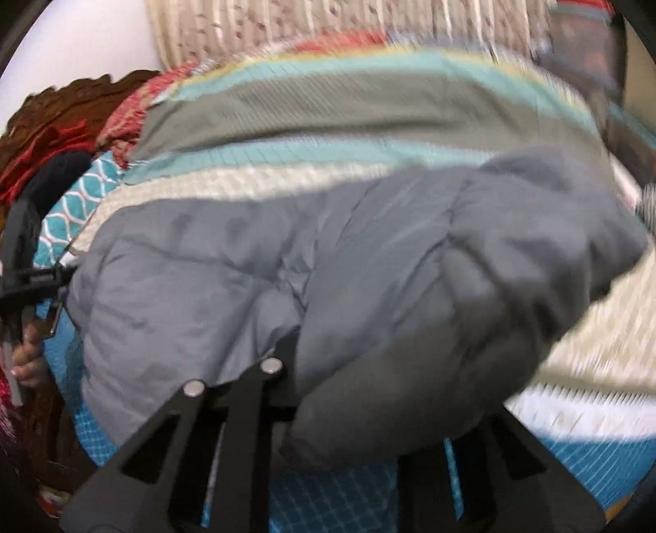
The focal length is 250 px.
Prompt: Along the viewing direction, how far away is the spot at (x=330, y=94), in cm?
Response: 46.6

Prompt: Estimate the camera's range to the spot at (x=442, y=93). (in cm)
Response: 40.3

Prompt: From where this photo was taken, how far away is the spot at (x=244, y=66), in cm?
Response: 55.6

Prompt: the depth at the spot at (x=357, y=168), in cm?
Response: 38.2

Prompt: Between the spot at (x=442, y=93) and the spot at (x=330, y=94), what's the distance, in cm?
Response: 24.2

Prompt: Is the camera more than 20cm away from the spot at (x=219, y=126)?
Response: yep

